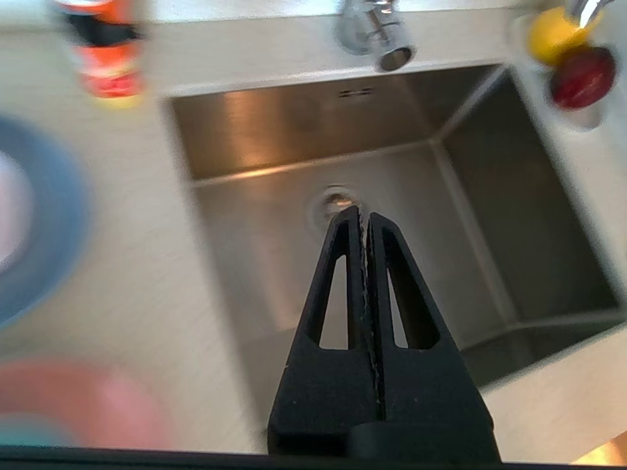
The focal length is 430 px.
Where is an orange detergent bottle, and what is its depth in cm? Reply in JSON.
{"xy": [112, 72], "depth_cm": 36.5}
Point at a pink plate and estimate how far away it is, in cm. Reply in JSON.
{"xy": [80, 395], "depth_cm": 31.7}
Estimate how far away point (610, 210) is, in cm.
58.9
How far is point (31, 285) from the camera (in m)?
0.329
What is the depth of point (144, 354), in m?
0.353
